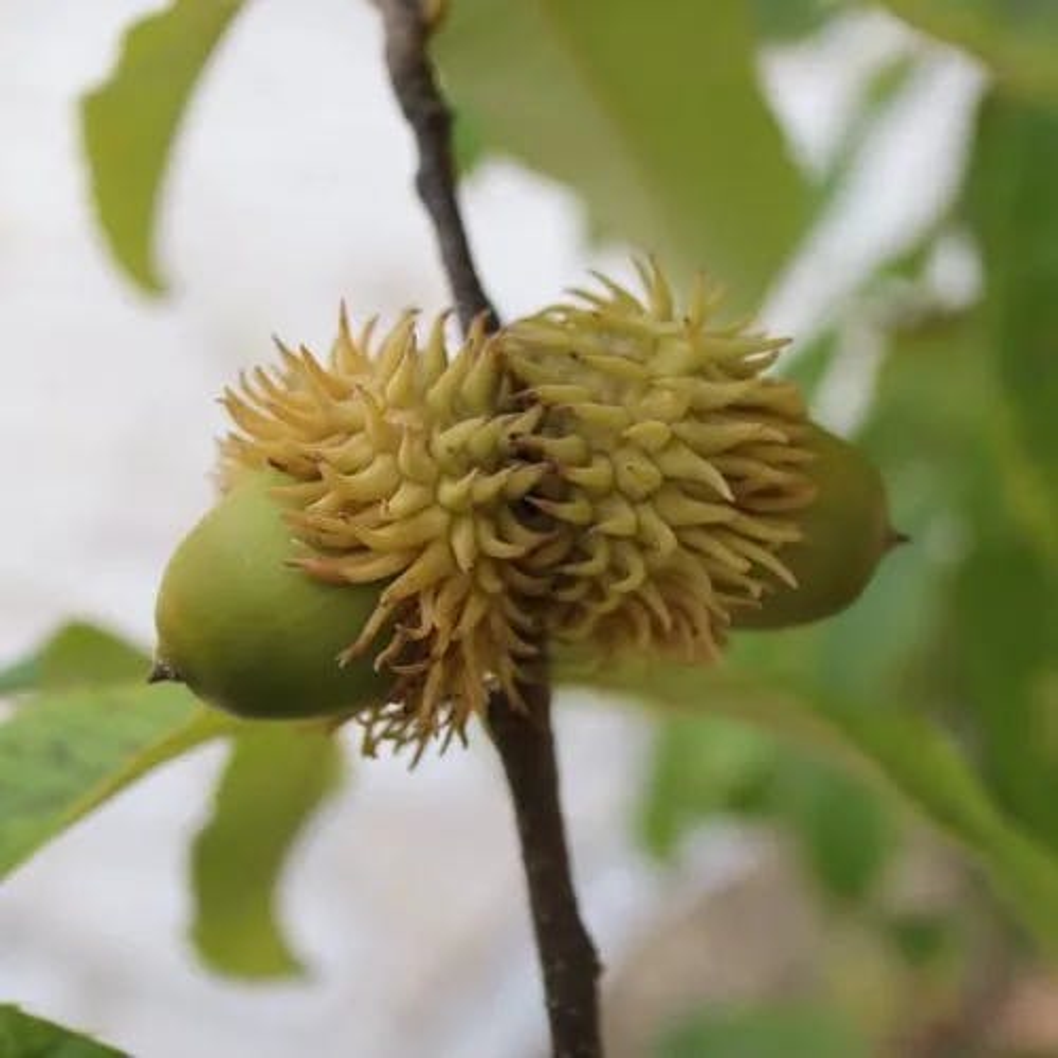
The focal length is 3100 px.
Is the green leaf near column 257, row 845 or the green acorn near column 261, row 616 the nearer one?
The green acorn is closest.
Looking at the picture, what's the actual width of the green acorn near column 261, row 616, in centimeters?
Maybe 1.9 centimeters.
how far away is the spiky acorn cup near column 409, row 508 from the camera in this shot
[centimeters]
Its depth is about 24.9 centimeters.
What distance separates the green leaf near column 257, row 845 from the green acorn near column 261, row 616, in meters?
I'd say 0.099 meters.
